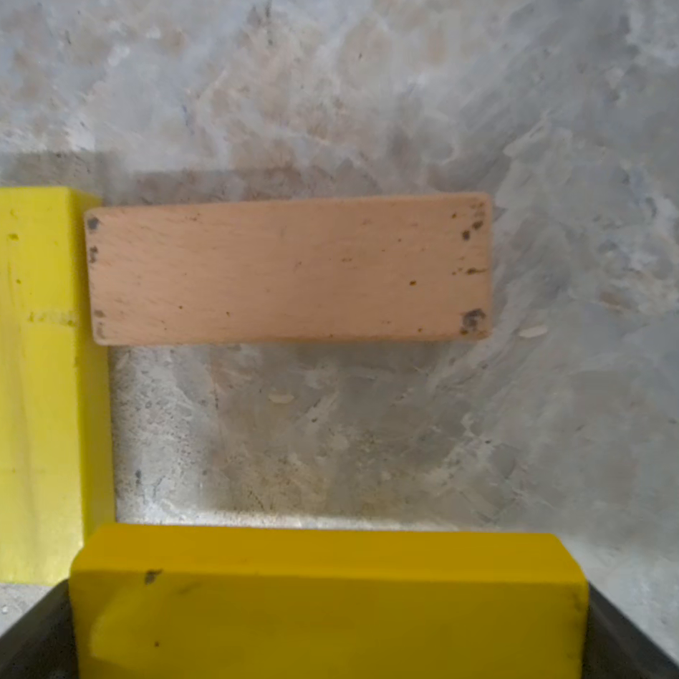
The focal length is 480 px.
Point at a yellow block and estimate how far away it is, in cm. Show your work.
Position in the image: (473, 594)
Endpoints: (74, 621), (583, 633)
Size in the image = sqrt((583 - 74)^2 + (633 - 621)^2) = 509 px
Real size: about 7.6 cm
Depth = focal length * real size / size in the image = 480 * 7.6 / 509 = 7.2 cm
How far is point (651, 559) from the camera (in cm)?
12.0
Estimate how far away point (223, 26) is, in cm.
11.8
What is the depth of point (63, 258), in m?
0.112
